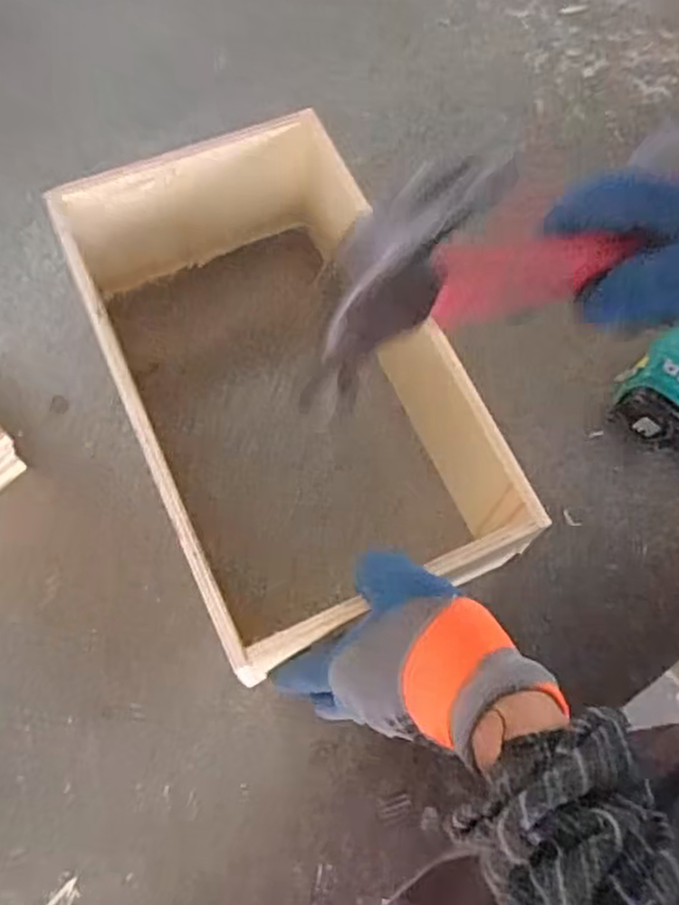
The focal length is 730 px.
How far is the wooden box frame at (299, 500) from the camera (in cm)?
51.4
